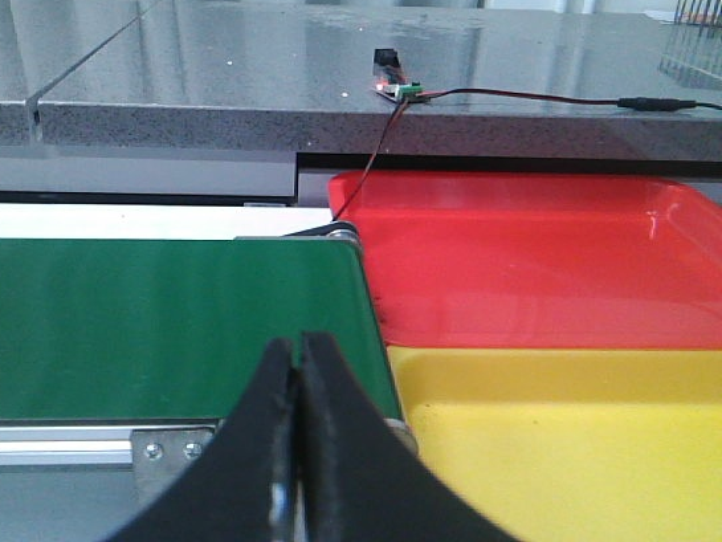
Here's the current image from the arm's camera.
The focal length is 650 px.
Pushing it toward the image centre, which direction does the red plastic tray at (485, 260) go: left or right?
left
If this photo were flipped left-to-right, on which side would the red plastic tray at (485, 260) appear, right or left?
left
